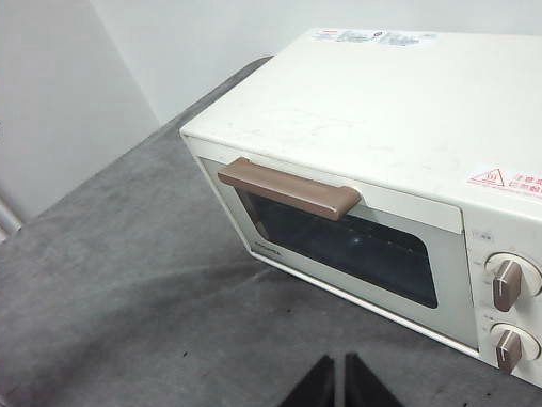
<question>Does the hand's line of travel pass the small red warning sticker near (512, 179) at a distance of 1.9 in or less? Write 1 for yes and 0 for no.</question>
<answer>0</answer>
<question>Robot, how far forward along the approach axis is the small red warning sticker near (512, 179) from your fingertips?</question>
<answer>6.9 in</answer>
